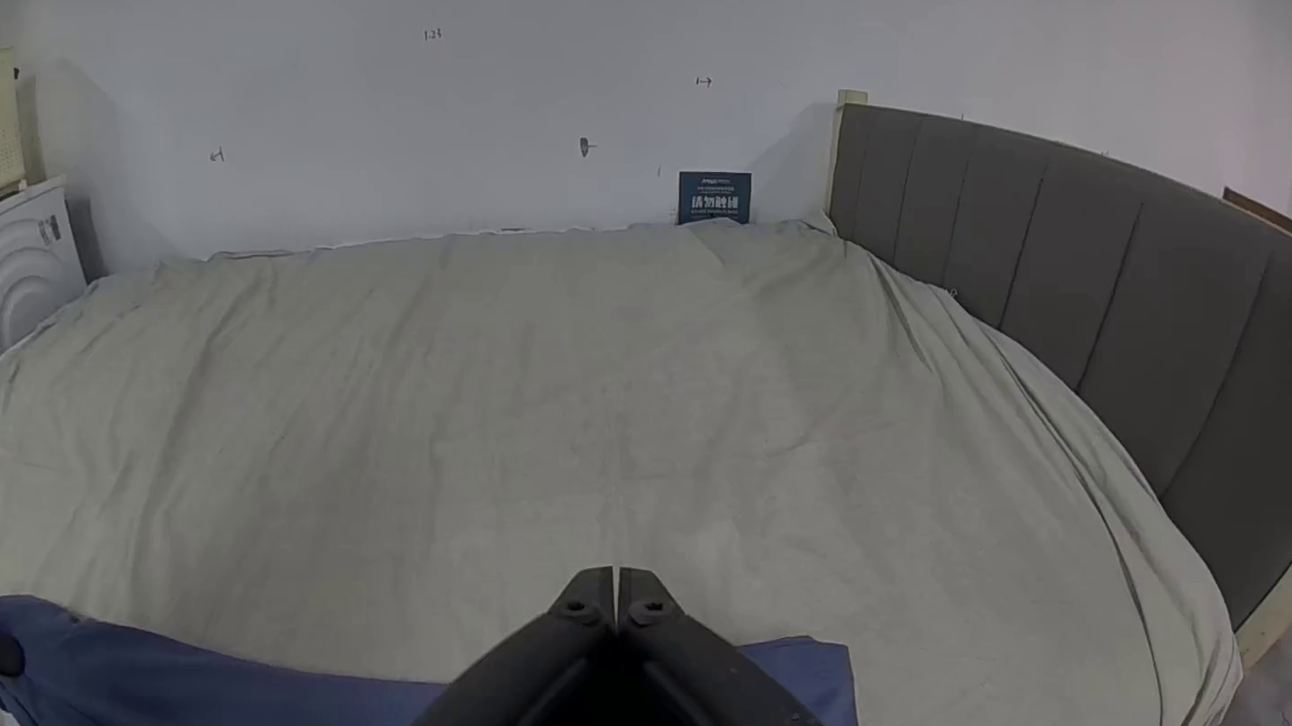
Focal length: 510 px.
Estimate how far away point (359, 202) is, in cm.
109.3
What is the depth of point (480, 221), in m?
1.148
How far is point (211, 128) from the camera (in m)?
0.944
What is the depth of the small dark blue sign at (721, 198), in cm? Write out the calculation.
Actual size ≈ 17.2 cm
Edge pixels: (679, 198), (750, 198)
Size in the image = 750 − 679 = 71 px
Depth = focal length × actual size / size in the image = 510 × 17.2 / 71 = 123.5 cm
